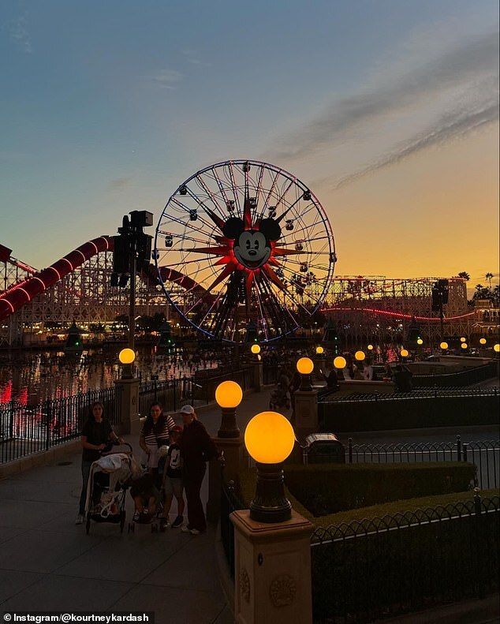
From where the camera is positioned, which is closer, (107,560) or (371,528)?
(371,528)

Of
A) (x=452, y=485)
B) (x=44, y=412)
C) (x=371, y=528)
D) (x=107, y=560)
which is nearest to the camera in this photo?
(x=371, y=528)

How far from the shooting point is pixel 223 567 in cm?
572

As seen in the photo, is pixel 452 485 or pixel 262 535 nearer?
pixel 262 535

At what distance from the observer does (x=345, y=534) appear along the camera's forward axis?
489 centimetres

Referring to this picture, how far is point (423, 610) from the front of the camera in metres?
5.12

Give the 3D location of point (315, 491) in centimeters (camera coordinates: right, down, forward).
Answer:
(104, 288, 791)

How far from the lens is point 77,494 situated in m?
9.08

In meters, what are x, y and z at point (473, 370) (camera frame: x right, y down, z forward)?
(11.32, 2.95, 24.97)

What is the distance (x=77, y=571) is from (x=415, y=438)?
40.3 feet

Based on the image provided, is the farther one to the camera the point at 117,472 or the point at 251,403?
the point at 251,403

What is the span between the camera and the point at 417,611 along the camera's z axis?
508cm

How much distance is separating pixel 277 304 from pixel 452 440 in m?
18.0

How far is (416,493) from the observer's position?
8.05 m

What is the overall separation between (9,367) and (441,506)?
2177 inches

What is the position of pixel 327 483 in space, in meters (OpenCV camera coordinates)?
(1.25, 2.76, 7.95)

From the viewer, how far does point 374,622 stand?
4.86 meters

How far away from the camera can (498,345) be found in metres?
28.8

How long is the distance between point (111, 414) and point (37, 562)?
28.6ft

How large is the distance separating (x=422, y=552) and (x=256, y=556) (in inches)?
90.0

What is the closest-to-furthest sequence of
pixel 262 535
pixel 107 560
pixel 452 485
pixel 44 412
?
pixel 262 535 < pixel 107 560 < pixel 452 485 < pixel 44 412

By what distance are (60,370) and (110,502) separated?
147ft

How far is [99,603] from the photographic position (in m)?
5.18
